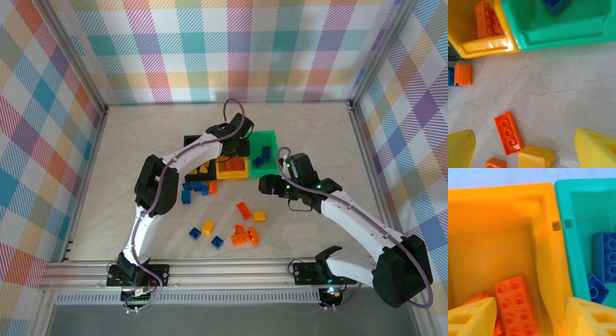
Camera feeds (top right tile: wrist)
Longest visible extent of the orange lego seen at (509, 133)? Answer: 6.3 cm
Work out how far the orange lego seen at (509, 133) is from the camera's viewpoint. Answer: 22.5 cm
